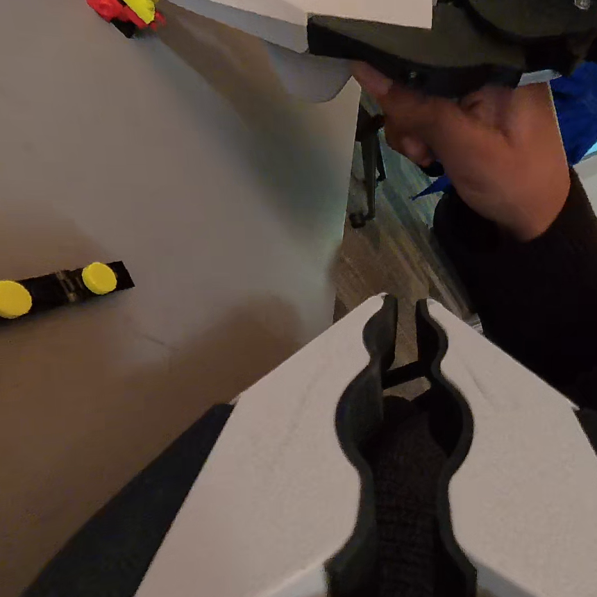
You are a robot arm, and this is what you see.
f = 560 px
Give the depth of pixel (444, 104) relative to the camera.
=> about 23.8 cm
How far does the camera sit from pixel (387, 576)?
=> about 18.5 cm
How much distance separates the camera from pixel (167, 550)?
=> about 7.3 cm
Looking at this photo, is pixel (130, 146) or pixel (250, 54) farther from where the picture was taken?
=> pixel (250, 54)
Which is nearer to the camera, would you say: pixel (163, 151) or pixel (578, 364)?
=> pixel (163, 151)
